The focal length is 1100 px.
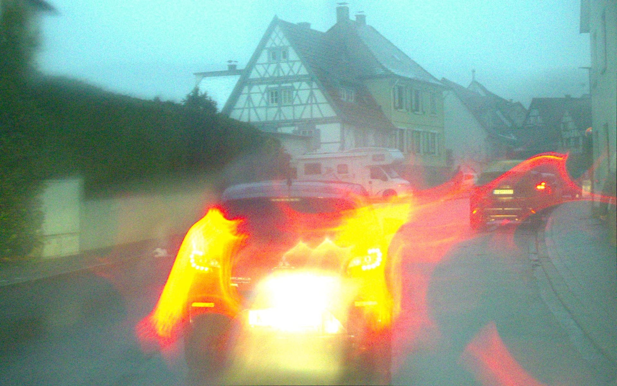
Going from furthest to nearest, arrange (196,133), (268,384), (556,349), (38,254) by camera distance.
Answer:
1. (196,133)
2. (38,254)
3. (556,349)
4. (268,384)

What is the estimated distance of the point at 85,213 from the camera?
20428 millimetres

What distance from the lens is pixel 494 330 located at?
433 inches

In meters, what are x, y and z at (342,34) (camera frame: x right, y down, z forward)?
(2.39, -10.30, 73.94)

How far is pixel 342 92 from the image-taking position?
64499mm

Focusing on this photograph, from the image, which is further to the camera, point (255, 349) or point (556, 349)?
point (556, 349)

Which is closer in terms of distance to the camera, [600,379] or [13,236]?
[600,379]

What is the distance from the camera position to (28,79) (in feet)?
60.2

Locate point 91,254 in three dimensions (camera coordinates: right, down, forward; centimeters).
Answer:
(-409, 123, 2092)

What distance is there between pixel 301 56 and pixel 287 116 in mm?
3615

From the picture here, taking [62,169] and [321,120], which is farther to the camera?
[321,120]

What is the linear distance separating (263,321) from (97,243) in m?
14.6

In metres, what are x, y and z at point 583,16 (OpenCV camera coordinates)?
(8.42, -5.19, 33.45)

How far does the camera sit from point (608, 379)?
27.4ft

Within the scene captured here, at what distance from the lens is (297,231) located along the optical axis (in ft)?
25.5

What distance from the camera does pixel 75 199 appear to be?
65.9 ft

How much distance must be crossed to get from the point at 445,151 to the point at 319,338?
71010mm

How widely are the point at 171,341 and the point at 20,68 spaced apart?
11813 millimetres

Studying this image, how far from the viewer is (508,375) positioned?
331 inches

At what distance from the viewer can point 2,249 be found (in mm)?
17656

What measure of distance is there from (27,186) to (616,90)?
1497 cm

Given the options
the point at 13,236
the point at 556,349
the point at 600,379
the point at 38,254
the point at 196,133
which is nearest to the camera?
the point at 600,379

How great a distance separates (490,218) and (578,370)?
68.6 ft
